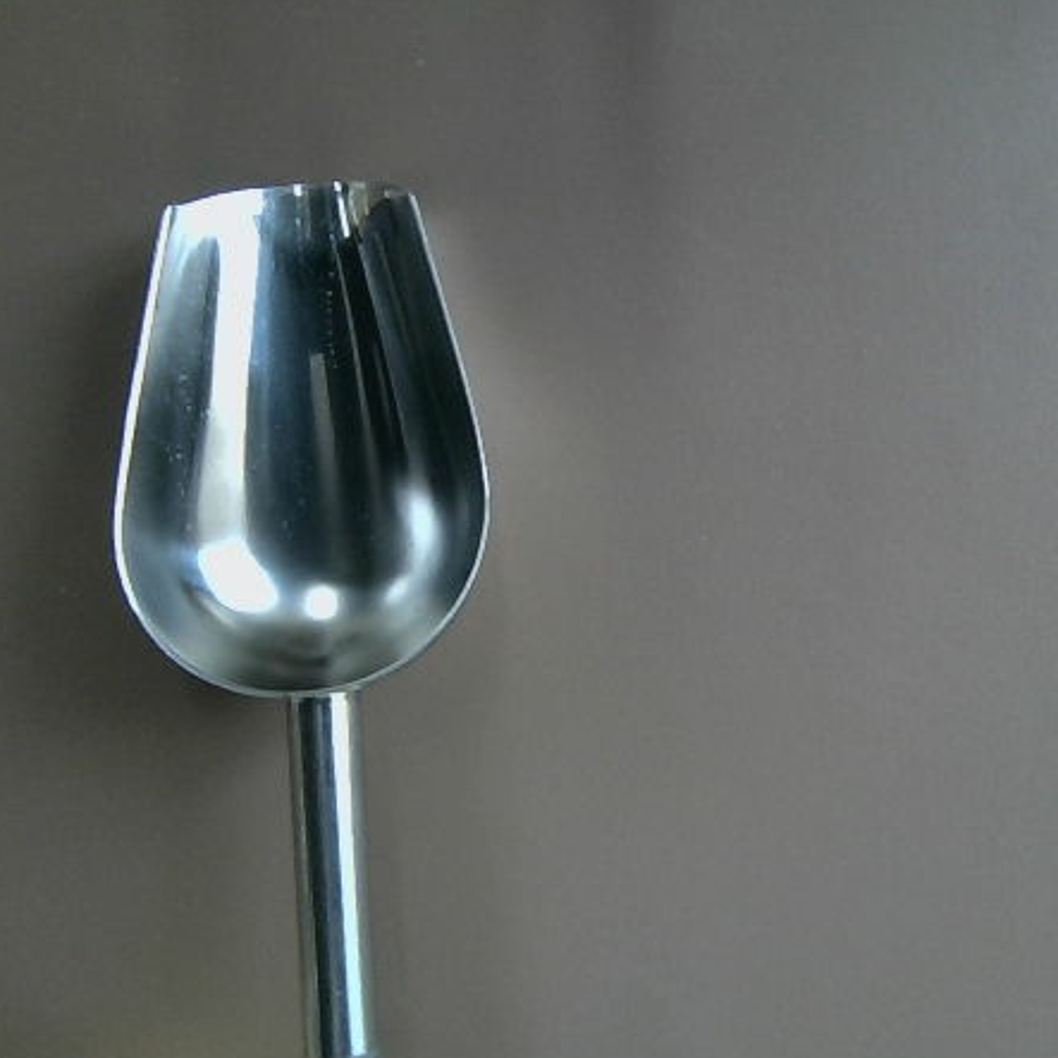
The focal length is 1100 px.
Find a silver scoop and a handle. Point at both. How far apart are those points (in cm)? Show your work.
Silver scoop: at (299, 517), depth ≈ 30.0 cm
Handle: at (321, 724), depth ≈ 29.5 cm
Gap across the image ≈ 5.6 cm
Depth gap = 30.0 - 29.5 = 0.5 cm
Total distance = sqrt(gap across the image^2 + depth gap^2) = sqrt(5.6^2 + 0.5^2) = 5.6 cm
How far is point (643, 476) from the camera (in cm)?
32.5
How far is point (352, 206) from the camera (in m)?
0.31
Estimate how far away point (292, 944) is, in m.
0.33
